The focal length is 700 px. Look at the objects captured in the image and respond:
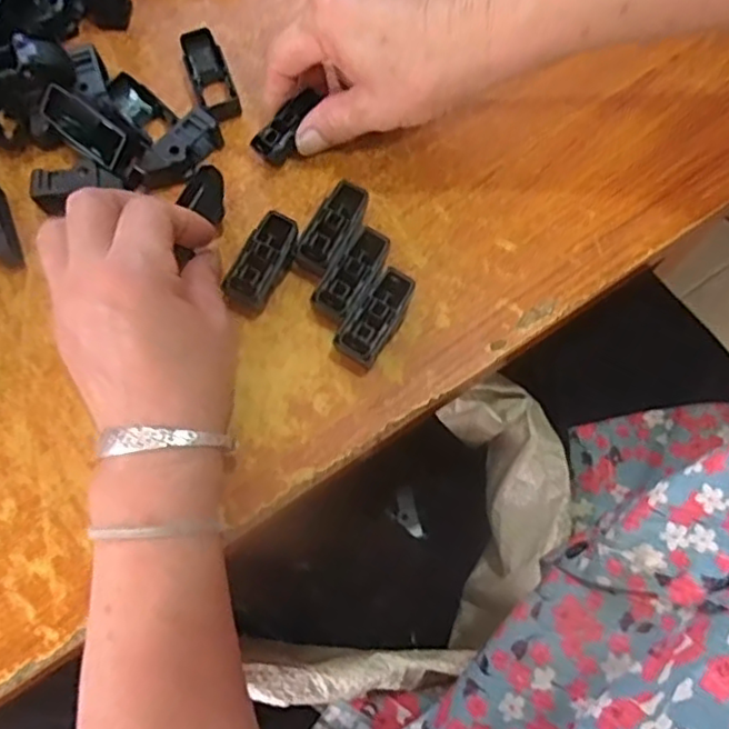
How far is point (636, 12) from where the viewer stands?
0.910 feet

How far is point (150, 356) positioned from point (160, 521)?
0.069 meters

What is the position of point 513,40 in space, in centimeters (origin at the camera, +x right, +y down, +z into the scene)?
(6.4, -13.8, 29.7)

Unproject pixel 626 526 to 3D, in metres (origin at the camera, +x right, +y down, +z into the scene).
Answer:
(0.120, 0.074, 0.319)

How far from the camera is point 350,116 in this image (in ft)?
1.141

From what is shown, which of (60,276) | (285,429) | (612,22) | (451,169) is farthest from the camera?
(451,169)

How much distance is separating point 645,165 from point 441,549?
13.62 inches

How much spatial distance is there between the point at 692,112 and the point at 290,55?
235 mm

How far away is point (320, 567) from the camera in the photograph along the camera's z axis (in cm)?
60.6

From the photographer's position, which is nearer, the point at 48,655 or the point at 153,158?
the point at 48,655

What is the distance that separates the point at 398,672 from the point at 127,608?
0.583 feet

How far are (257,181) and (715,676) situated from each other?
317 mm

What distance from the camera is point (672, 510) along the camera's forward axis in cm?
30.3

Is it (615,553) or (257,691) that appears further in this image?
(257,691)

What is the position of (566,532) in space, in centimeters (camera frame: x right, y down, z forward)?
(12.5, 10.4, 43.2)

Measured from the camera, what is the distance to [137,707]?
0.836 feet

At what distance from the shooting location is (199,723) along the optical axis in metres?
0.259

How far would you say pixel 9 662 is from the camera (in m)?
0.324

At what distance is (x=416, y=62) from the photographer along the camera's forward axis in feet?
1.028

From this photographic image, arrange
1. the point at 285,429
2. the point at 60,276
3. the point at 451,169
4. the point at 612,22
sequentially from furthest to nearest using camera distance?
the point at 451,169 > the point at 285,429 > the point at 60,276 > the point at 612,22

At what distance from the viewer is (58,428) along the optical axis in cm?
35.7

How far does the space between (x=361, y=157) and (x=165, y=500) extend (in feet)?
0.728

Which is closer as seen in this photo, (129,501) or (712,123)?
(129,501)
